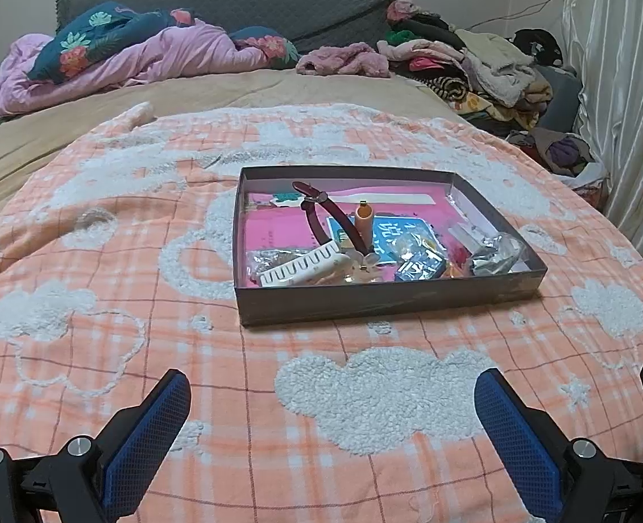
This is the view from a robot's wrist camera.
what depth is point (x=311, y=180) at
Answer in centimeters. The depth is 45.0 cm.
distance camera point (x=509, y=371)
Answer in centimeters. Estimated at 25.9 cm.
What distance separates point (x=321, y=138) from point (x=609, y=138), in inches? My estimate is 67.1 in.
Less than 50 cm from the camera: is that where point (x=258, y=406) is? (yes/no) yes
